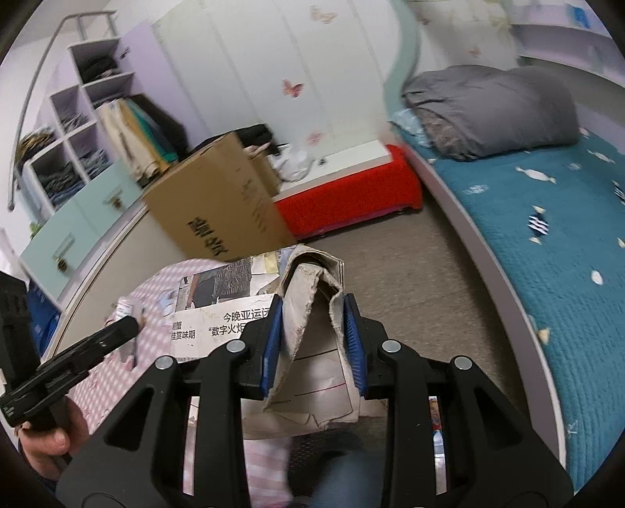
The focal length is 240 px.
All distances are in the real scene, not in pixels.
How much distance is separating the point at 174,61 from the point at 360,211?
1538mm

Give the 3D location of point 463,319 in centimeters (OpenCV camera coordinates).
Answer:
(57.2, 30.4, 76.5)

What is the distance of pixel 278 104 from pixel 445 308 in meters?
1.39

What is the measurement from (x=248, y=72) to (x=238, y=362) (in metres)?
1.52

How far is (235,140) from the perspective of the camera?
1026 mm

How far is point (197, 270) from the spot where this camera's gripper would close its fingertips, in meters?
0.33

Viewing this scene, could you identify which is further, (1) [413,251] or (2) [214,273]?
(1) [413,251]

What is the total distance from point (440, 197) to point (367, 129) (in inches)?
28.71

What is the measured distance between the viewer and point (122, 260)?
75.8 cm

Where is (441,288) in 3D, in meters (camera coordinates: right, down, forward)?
(0.540, 0.204, 0.911)

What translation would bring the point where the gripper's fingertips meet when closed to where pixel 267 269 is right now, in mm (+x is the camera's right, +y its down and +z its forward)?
(-28, -20, 8)

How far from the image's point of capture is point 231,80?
1155 mm

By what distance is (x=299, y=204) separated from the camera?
4.218 ft

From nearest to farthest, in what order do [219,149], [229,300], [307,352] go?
[307,352] < [229,300] < [219,149]

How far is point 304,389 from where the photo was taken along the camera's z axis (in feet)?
0.32

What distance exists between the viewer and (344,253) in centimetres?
131.5

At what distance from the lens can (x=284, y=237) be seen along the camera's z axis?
1.27 m

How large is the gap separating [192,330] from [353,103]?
1.45 metres

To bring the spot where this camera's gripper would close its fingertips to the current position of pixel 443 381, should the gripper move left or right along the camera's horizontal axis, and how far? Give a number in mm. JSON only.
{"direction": "right", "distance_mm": 42}

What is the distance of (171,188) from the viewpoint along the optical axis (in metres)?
0.85

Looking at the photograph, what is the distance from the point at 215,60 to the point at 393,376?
1.63m

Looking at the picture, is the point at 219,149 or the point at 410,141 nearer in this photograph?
the point at 219,149

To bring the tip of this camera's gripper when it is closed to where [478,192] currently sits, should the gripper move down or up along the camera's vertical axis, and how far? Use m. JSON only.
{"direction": "up", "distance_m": 0.193}

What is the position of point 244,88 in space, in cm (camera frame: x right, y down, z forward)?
(-42.1, -91.3, 119.6)

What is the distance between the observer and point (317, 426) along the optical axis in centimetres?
9.1

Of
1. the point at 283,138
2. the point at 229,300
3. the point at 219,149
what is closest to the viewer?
the point at 229,300

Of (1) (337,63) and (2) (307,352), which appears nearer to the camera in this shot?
(2) (307,352)
